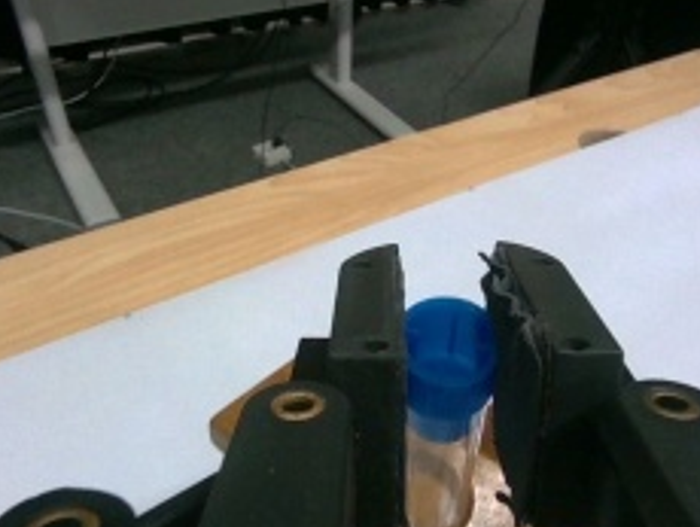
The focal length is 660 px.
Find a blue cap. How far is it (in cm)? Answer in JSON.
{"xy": [448, 324], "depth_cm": 9.1}
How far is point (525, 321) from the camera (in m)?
0.081
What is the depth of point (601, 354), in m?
0.073
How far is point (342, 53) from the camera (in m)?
1.771
